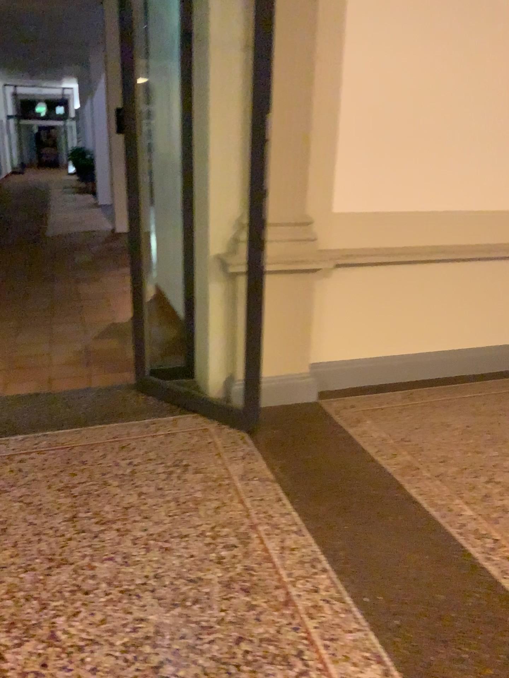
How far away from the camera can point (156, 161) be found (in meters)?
4.86

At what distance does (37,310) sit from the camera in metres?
4.98

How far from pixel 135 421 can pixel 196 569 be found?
3.95 ft

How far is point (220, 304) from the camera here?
315 cm

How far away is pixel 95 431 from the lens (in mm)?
2941

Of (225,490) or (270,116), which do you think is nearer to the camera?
(225,490)

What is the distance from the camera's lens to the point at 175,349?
4145mm

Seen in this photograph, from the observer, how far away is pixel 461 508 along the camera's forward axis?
2410 millimetres

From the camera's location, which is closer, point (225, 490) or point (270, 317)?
point (225, 490)

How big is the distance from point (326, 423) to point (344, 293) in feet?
2.76

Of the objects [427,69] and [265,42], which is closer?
[265,42]

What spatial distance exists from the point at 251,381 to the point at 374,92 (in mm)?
1750

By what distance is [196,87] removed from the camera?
9.68 feet

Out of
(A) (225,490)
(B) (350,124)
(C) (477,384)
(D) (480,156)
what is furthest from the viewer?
(C) (477,384)

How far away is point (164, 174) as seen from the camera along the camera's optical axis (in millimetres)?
4805

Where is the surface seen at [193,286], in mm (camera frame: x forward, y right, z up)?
(3279, -347, 264)

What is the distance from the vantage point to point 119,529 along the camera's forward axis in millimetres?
2199

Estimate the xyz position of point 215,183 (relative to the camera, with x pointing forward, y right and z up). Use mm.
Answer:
(3012, -206, 791)

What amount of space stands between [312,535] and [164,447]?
0.93m

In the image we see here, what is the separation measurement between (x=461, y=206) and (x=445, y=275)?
45cm

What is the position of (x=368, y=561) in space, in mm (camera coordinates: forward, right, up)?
(2080, 422, -844)

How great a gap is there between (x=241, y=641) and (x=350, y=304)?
7.31ft

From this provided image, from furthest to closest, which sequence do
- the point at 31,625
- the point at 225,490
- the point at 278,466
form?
the point at 278,466, the point at 225,490, the point at 31,625
